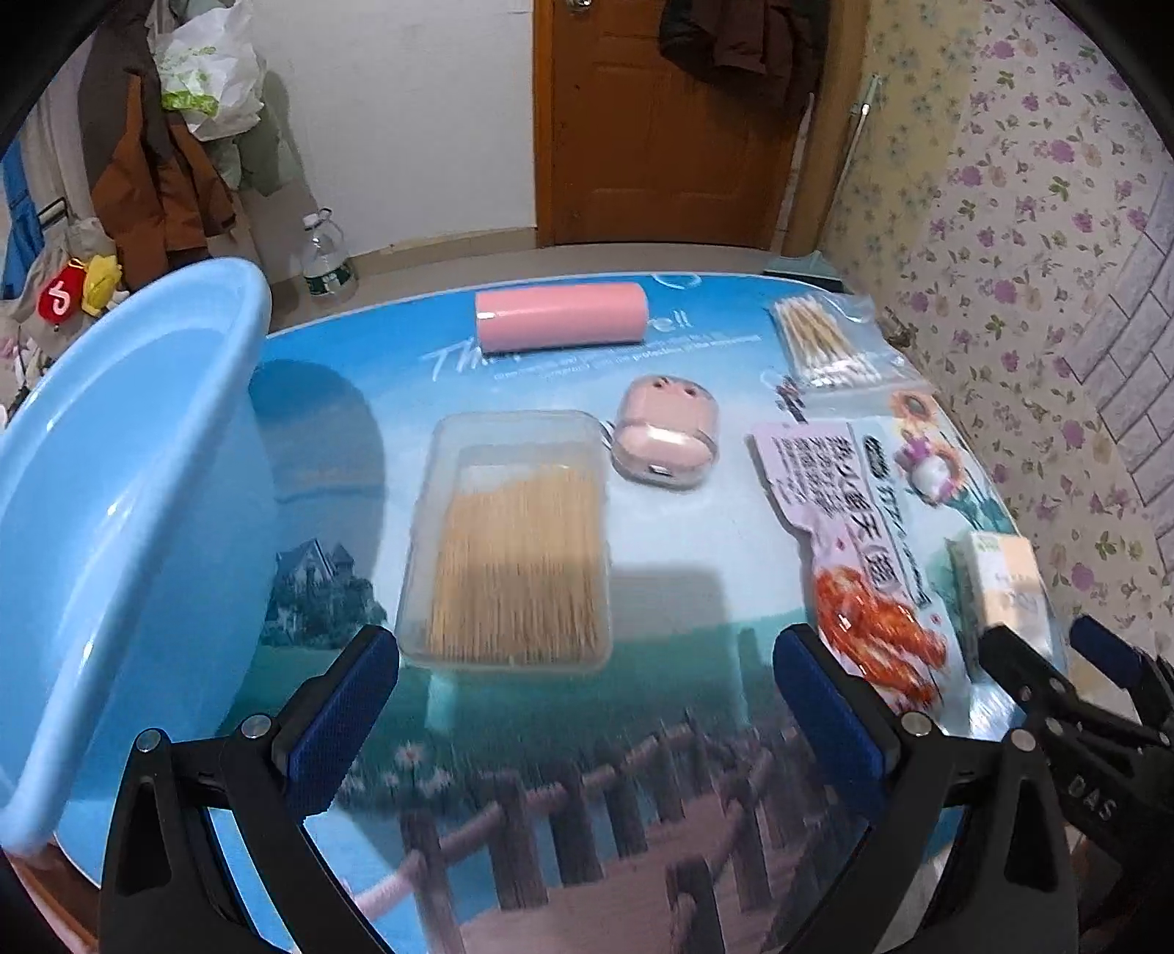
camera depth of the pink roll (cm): 21
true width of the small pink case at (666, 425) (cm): 4
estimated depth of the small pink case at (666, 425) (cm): 16
